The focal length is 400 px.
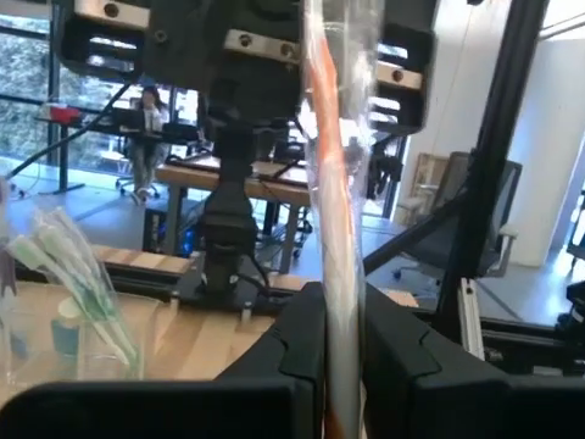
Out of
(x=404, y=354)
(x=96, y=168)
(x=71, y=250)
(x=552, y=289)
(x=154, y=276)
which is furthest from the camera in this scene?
(x=96, y=168)

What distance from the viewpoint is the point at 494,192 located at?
1.814 ft

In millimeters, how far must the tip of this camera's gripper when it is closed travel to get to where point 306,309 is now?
26

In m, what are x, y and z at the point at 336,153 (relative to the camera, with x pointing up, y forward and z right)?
(0.018, 0.104, 0.012)

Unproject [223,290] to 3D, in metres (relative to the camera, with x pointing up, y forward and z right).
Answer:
(-0.108, 0.600, -0.104)

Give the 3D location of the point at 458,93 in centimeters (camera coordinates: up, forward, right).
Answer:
(122.6, 379.3, 161.8)

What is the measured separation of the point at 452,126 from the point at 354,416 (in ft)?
13.783

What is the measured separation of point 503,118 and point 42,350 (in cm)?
62.9

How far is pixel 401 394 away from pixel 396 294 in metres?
0.722

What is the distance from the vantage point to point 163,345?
490 mm

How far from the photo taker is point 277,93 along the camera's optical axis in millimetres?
207

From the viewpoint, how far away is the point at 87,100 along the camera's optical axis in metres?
4.364

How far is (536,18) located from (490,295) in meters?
3.046

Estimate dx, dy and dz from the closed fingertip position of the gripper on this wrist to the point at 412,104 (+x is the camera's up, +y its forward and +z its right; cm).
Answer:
(8.4, 10.9, 5.4)

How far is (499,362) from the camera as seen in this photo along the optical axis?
611mm

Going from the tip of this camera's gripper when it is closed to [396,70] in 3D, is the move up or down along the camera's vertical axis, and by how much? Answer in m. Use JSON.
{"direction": "up", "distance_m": 0.100}

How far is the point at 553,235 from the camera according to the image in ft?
13.172

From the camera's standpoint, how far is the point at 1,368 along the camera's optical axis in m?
0.393

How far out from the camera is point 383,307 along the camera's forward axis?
85 mm

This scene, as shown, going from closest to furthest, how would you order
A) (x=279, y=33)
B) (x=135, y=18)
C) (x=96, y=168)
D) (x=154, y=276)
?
(x=135, y=18) → (x=279, y=33) → (x=154, y=276) → (x=96, y=168)

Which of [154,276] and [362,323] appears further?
[154,276]

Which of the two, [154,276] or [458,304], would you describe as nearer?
[458,304]

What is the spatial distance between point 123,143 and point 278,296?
13.759 feet

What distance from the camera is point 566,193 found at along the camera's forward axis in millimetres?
3779

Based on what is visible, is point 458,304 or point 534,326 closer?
point 458,304

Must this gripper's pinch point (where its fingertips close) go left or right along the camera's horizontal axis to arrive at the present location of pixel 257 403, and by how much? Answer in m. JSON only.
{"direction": "left", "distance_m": 0.016}

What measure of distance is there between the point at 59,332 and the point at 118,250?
1.270 ft
